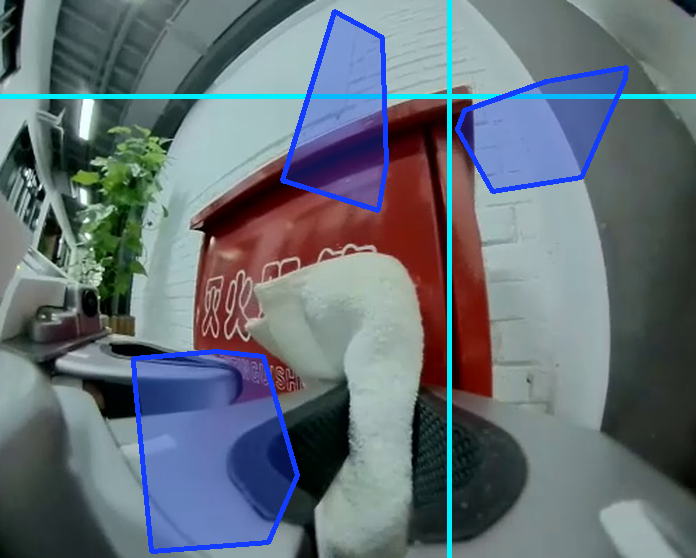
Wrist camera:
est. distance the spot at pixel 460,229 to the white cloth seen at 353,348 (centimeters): 8
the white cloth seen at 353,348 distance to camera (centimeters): 9
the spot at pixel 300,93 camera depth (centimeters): 66
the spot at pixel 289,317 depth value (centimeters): 11
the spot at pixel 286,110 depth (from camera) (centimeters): 68
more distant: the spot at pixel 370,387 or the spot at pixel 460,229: spot at pixel 460,229
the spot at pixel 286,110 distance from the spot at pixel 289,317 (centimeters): 89
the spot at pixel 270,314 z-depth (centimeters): 12
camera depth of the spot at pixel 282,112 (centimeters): 69
